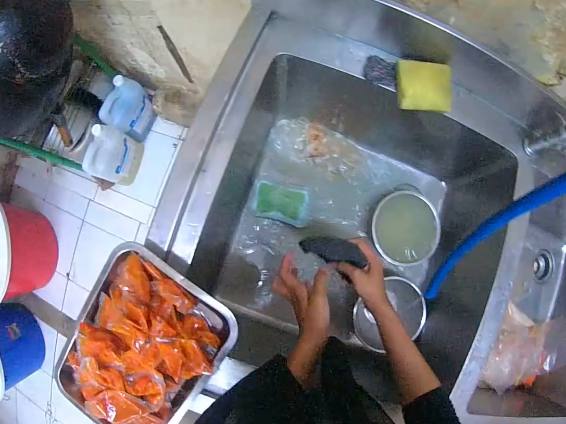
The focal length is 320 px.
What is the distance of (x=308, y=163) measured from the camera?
777mm

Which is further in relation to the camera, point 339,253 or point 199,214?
point 339,253

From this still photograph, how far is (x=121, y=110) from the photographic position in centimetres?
104.2

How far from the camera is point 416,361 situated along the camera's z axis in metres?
0.423

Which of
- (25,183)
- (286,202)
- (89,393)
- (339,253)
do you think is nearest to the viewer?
(89,393)

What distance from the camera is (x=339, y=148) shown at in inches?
30.72

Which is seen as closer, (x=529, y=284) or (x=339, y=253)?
(x=339, y=253)

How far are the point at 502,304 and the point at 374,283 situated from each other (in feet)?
0.831

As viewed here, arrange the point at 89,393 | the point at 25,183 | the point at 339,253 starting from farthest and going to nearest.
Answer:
the point at 25,183, the point at 339,253, the point at 89,393

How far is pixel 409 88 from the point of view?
46.8 cm

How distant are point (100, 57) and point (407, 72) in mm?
1050

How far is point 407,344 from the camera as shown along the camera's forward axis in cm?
44.5

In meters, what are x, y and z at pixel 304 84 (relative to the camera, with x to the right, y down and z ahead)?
(0.055, -0.325, 0.769)

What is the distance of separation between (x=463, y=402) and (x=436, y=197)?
1.727 ft

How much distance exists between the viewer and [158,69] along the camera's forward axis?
1.021 metres

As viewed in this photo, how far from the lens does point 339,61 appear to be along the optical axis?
1.665ft

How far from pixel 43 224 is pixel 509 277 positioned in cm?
184.9

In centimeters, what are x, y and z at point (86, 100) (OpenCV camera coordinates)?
(-70.3, -40.6, 94.5)

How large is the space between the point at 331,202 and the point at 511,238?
43.3 cm

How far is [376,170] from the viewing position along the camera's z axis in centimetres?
78.4

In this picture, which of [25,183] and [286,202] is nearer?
[286,202]

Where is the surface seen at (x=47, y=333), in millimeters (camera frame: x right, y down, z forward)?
(-1198, 618, 1213)

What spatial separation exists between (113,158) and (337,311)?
3.109 feet
